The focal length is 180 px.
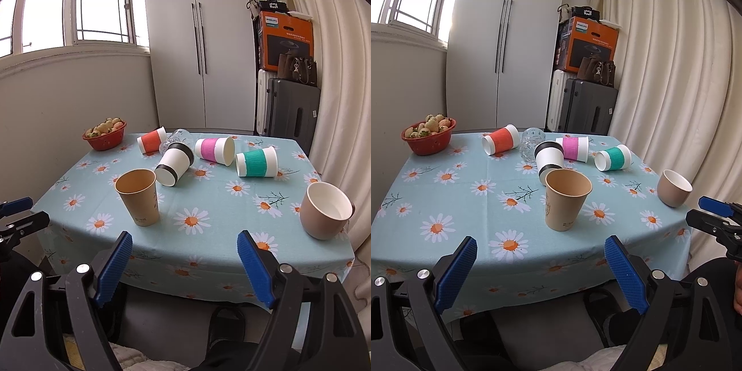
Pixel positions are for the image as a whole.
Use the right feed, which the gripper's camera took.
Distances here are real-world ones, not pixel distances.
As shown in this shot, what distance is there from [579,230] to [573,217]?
0.134 ft

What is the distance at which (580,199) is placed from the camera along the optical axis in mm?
244

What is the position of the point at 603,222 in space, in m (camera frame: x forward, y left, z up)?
(0.325, -0.091, -0.071)

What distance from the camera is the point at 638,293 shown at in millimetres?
64

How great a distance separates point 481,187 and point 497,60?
1464 millimetres

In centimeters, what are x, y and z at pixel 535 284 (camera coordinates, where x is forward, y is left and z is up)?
(29.5, 3.7, -18.6)

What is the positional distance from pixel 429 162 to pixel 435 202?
173 millimetres

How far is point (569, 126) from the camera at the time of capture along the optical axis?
139.2 centimetres

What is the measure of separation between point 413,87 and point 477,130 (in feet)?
2.961

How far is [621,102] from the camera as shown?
4.007ft

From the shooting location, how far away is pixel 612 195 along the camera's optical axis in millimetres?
403

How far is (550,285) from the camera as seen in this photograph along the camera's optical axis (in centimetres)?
32.5

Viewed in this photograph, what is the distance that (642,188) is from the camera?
45.4 cm

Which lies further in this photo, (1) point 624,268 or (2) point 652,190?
(2) point 652,190

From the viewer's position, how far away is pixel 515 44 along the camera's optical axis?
117.4 centimetres

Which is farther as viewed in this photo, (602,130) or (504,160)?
(602,130)

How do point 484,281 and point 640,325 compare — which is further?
point 484,281
